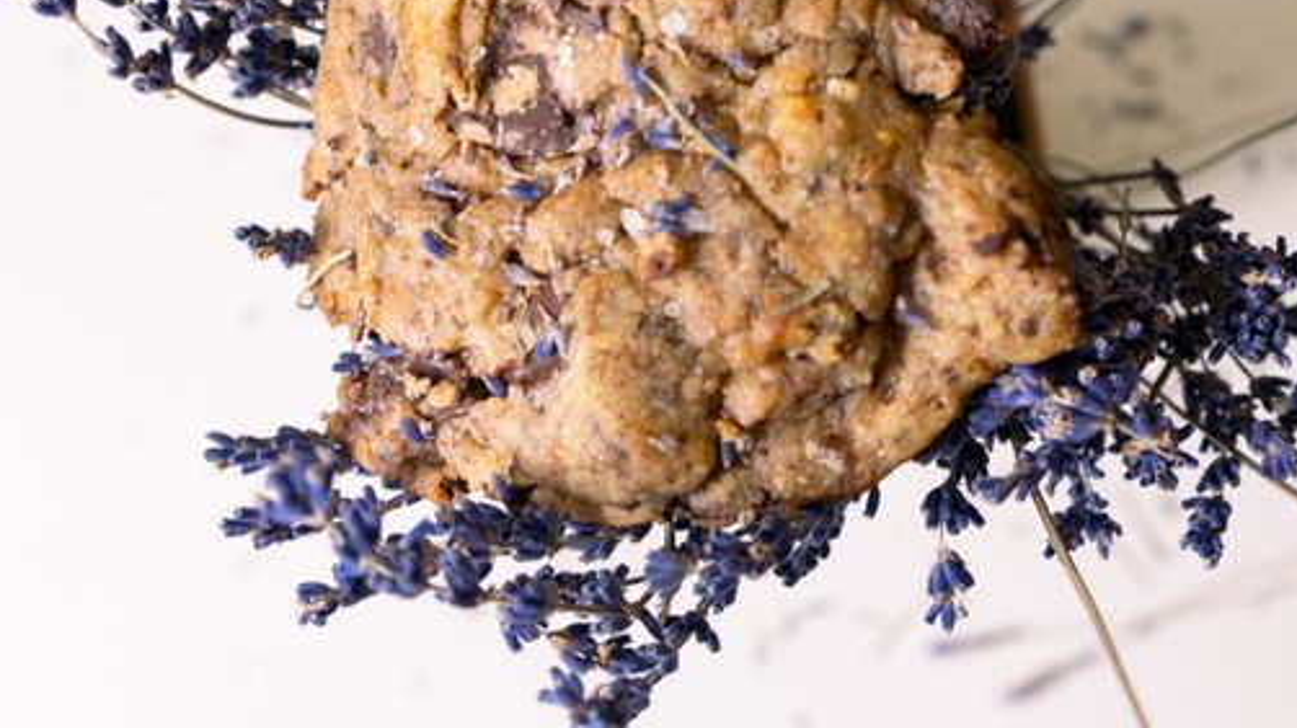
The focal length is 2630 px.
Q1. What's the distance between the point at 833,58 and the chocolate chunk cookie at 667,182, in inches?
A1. Just about 1.0 in.

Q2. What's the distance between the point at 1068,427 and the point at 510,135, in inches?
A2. Just about 3.0 in.

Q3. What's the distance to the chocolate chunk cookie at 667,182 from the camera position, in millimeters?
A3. 312 mm.

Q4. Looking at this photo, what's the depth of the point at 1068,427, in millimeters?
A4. Approximately 312 mm.

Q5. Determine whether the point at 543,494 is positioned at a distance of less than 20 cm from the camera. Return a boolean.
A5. False

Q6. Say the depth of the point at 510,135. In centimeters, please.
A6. Maybe 32.2 cm.

